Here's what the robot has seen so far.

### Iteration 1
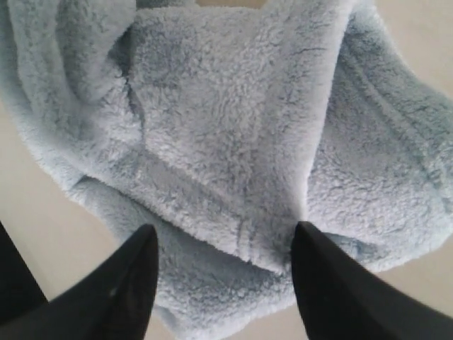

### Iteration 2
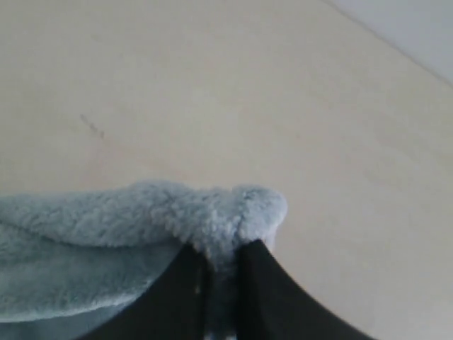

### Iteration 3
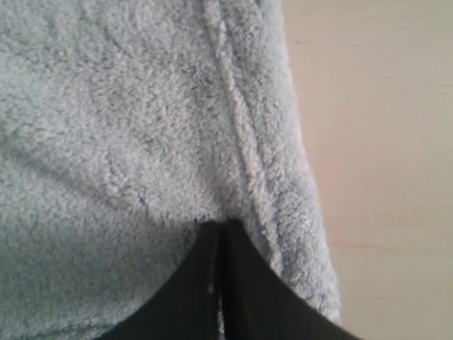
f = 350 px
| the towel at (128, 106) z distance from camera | 10.5cm |
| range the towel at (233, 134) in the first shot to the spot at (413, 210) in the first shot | 6.6cm |
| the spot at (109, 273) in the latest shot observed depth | 11.3cm |
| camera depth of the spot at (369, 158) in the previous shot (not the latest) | 35.9cm |
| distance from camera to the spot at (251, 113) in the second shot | 32.0cm |
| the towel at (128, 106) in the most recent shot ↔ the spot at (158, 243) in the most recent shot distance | 4.4cm |
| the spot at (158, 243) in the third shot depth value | 11.2cm |
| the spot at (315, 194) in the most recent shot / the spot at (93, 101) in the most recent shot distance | 7.5cm |
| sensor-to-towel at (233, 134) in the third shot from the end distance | 12.7cm |
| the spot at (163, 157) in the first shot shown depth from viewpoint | 14.9cm |
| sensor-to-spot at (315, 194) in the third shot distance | 11.3cm |
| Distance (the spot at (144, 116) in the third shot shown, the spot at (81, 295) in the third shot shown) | 6.1cm |
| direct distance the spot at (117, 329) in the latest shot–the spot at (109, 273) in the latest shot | 5.6cm |
